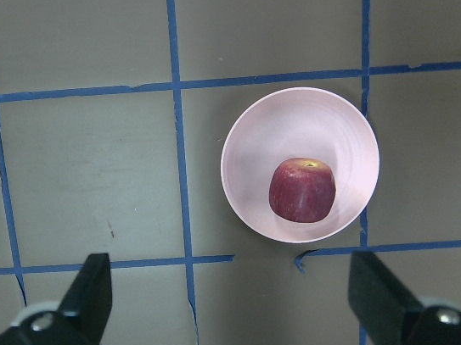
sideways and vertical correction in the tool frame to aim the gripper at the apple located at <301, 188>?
right: 9.6 cm, then down: 4.5 cm
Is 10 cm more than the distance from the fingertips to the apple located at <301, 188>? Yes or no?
no
